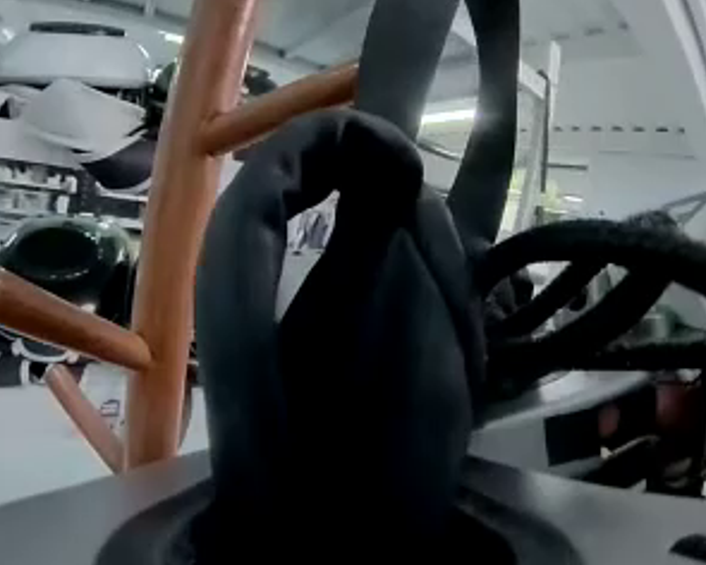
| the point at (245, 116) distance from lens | 140 mm |
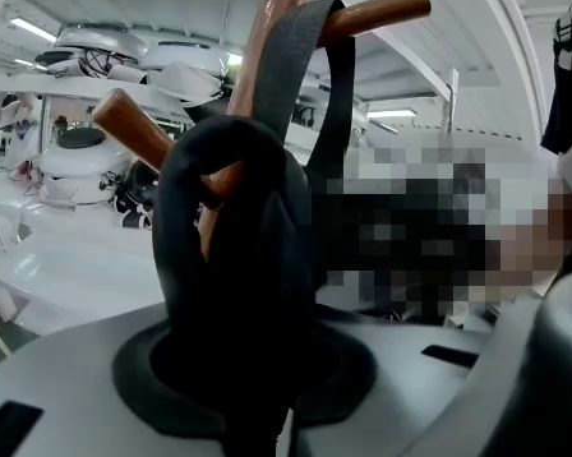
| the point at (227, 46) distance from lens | 756 mm |
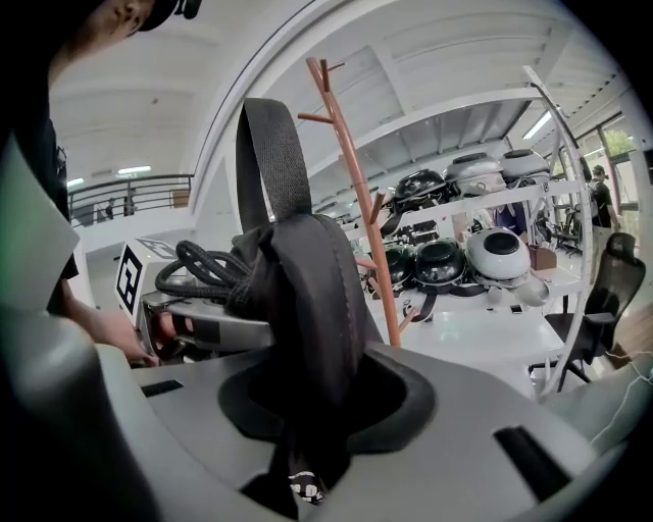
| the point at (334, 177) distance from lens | 1063 mm |
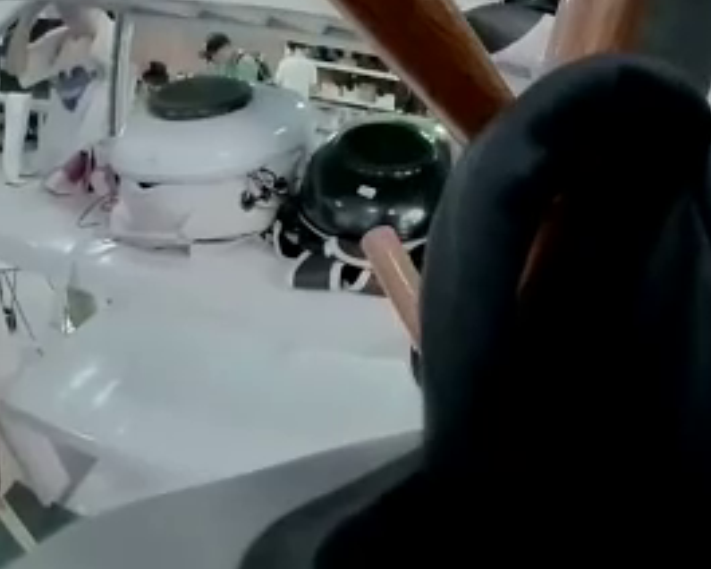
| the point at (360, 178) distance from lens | 713 mm |
